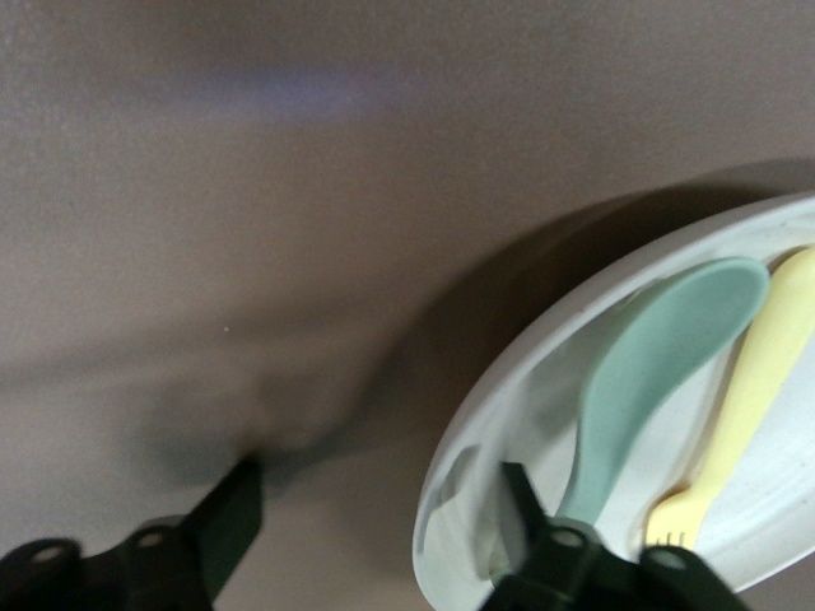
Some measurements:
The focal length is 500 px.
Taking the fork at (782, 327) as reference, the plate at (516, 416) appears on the left side in the photo.
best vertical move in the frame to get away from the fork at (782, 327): down
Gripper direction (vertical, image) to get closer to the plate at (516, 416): up.
